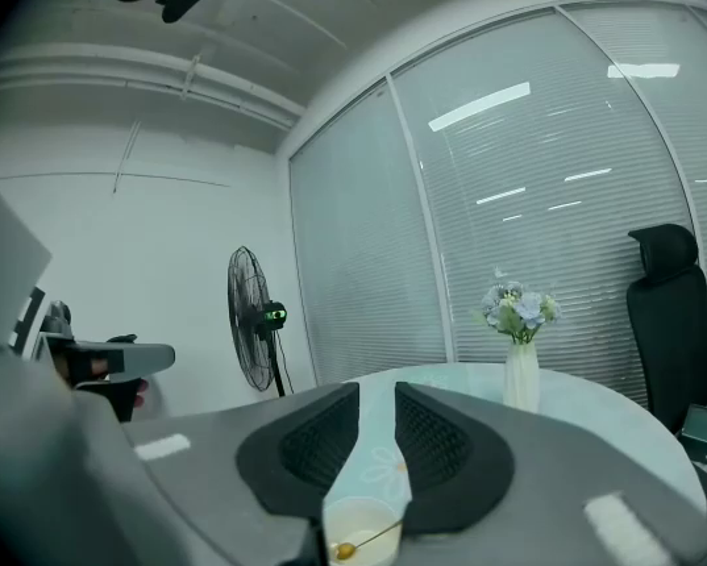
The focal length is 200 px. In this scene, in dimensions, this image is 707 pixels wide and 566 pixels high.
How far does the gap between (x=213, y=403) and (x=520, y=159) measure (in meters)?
2.21

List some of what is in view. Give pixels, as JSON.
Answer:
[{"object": "cup", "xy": [361, 535]}]

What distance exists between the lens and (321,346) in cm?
145.6

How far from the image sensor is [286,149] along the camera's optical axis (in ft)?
5.52

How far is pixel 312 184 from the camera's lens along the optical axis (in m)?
1.42

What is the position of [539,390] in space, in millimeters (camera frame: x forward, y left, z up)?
(249, -337, -202)

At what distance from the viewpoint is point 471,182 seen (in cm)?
68.8

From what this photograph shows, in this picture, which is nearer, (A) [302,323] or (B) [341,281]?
(B) [341,281]

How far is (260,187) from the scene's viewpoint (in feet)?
5.57

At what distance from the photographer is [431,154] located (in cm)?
79.5

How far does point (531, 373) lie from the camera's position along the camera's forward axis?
0.26 meters

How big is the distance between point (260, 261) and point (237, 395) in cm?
105.8

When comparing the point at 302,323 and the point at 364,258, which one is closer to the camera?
the point at 364,258

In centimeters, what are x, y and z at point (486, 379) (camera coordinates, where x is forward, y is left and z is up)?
(53.0, -42.9, -32.3)

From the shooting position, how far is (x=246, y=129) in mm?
1662

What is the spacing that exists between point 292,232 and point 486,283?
4.759 feet

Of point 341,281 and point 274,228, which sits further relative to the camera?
point 274,228

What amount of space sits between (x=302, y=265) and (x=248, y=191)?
0.87 m
